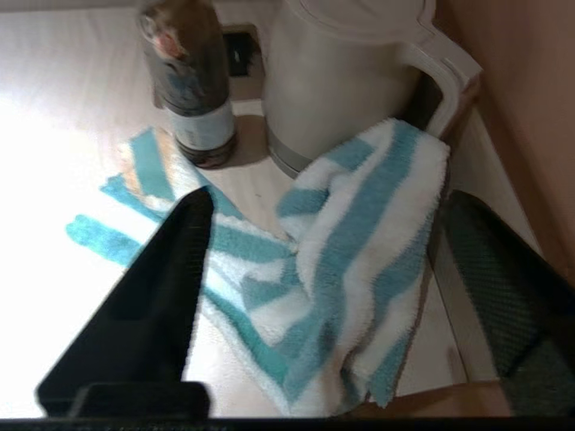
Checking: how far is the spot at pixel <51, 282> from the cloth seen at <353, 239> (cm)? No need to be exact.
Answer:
29 cm
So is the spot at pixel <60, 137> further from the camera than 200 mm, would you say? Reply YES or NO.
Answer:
YES
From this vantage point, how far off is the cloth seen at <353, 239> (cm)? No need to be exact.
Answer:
30 cm
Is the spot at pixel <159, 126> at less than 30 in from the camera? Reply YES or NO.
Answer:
YES
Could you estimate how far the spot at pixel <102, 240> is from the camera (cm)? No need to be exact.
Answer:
37 cm
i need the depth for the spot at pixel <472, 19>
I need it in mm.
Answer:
302 mm
